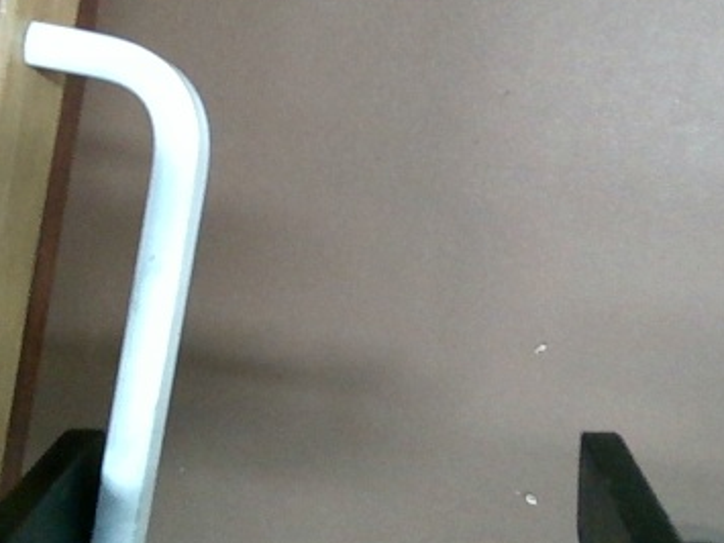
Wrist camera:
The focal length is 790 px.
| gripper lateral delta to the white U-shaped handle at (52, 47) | Left: 1.9 in. |
